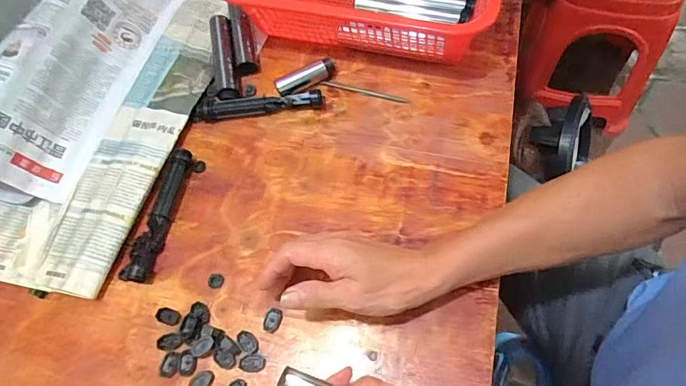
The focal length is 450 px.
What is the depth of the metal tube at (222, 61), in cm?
57.0
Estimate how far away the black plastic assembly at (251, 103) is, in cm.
53.6
